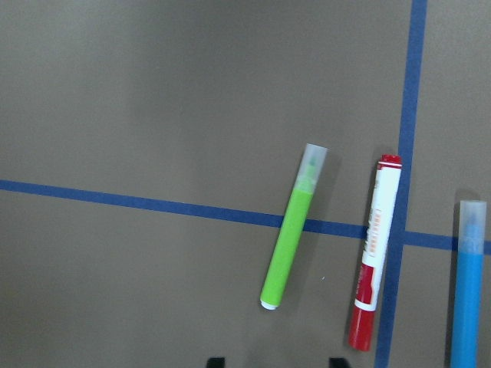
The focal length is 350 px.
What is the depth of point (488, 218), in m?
0.25
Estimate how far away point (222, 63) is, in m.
0.29
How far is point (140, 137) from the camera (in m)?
0.31
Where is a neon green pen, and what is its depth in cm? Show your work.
Position in the image: (314, 155)
Edge pixels: (267, 308), (317, 146)
Span in the image = sqrt((317 - 267)^2 + (308 - 146)^2) = 170 px
Real span ≈ 13.4 cm
Distance from the camera = focal length * real span / span in the image = 350 * 13.4 / 170 = 27.6 cm
